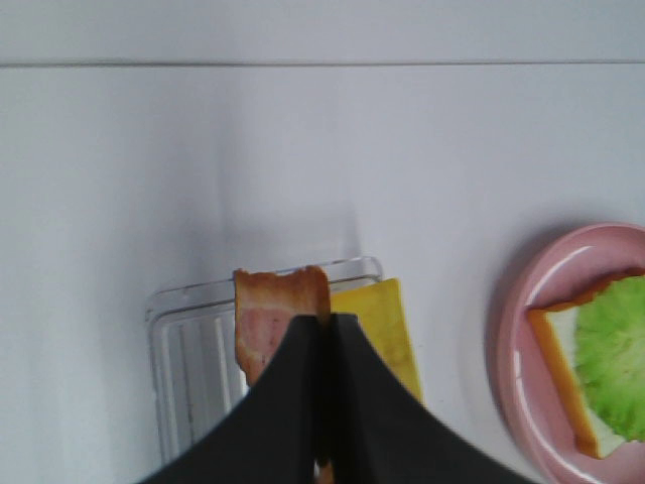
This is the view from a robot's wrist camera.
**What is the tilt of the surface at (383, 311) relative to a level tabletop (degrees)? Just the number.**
79

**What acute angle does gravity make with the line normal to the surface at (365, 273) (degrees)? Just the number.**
0

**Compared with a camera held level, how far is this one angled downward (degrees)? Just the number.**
72

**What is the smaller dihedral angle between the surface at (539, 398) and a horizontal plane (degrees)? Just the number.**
3

